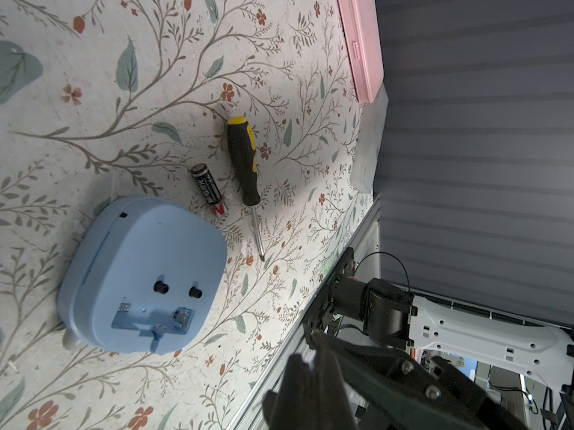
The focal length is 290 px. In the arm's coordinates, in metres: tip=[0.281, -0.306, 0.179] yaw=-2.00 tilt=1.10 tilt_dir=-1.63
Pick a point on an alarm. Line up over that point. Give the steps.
Alarm: at (146, 273)
Where the gripper would land: (106, 289)
Offset right in the picture ≈ 0.022 m
Offset up in the picture ≈ 0.001 m
Picture right, in the arm's axes = (cos(yaw), sin(yaw)) = (cos(-2.00), sin(-2.00)) = (-0.416, -0.909)
Picture up, in the arm's axes = (-sin(yaw), cos(yaw)) = (0.909, -0.416)
Move = offset right * picture right + offset up * picture up = 0.022 * (-0.416, -0.909) + 0.001 * (0.909, -0.416) = (-0.008, -0.020) m
Goal = tip + move = (0.281, -0.306) + (-0.008, -0.020) = (0.273, -0.326) m
Length of the move = sqrt((-0.008)^2 + (-0.020)^2) = 0.022 m
Lined up to begin with (within 0.02 m)? 0.022 >= 0.02, so no
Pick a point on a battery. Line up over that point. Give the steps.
Battery: at (208, 190)
Where the gripper would land: (106, 289)
Offset right in the picture ≈ 0.097 m
Offset up in the picture ≈ 0.041 m
Picture right, in the arm's axes = (cos(yaw), sin(yaw)) = (cos(-2.00), sin(-2.00)) = (-0.416, -0.909)
Picture up, in the arm's axes = (-sin(yaw), cos(yaw)) = (0.909, -0.416)
Move = offset right * picture right + offset up * picture up = 0.097 * (-0.416, -0.909) + 0.041 * (0.909, -0.416) = (-0.003, -0.105) m
Goal = tip + move = (0.281, -0.306) + (-0.003, -0.105) = (0.278, -0.411) m
Length of the move = sqrt((-0.003)^2 + (-0.105)^2) = 0.105 m
Lined up to begin with (within 0.02 m)? 0.105 >= 0.02, so no
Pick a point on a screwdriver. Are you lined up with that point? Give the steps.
Screwdriver: at (244, 166)
Where the gripper would land: (106, 289)
Offset right in the picture ≈ 0.131 m
Offset up in the picture ≈ 0.059 m
Picture right, in the arm's axes = (cos(yaw), sin(yaw)) = (cos(-2.00), sin(-2.00)) = (-0.416, -0.909)
Picture up, in the arm's axes = (-sin(yaw), cos(yaw)) = (0.909, -0.416)
Move = offset right * picture right + offset up * picture up = 0.131 * (-0.416, -0.909) + 0.059 * (0.909, -0.416) = (-0.001, -0.144) m
Goal = tip + move = (0.281, -0.306) + (-0.001, -0.144) = (0.280, -0.450) m
Length of the move = sqrt((-0.001)^2 + (-0.144)^2) = 0.144 m
Lined up (within 0.02 m)? 0.144 >= 0.02, so no
